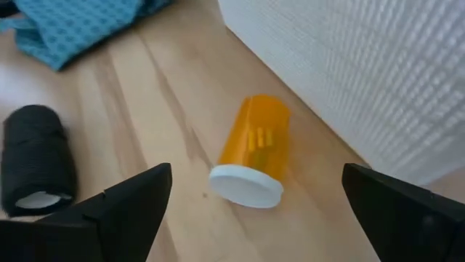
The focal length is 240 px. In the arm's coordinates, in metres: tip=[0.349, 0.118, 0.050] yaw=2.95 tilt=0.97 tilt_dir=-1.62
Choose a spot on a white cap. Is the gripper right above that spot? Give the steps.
White cap: at (243, 184)
Spot straight below the gripper: (263, 195)
Gap right in the image ≈ -0.011 m
Gap up in the image ≈ 0.006 m
Image right, in the arm's axes = (cos(yaw), sin(yaw)) = (cos(2.95), sin(2.95)) = (-0.982, 0.190)
Image up, in the arm's axes = (-sin(yaw), cos(yaw)) = (-0.190, -0.982)
Move = gap right × image right + gap up × image up = -0.011 × (-0.982, 0.190) + 0.006 × (-0.190, -0.982) = (0.010, -0.008) m
Goal = tip + move = (0.349, 0.118) + (0.010, -0.008) = (0.359, 0.110) m
Length of the move = √(0.010² + (-0.008)²) = 0.013 m
Lined up (within 0.02 m)? 0.013 < 0.02, so yes
